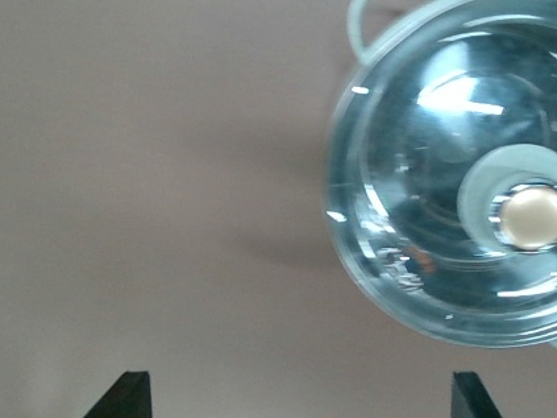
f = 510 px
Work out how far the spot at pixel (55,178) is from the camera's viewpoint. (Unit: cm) 50.9 cm
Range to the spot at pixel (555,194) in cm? 26.1 cm
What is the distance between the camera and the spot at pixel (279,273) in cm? 50.8 cm
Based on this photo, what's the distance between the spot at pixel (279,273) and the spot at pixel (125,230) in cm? 15.6 cm
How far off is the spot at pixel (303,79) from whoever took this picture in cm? 44.4 cm
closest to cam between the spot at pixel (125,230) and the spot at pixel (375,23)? the spot at pixel (375,23)
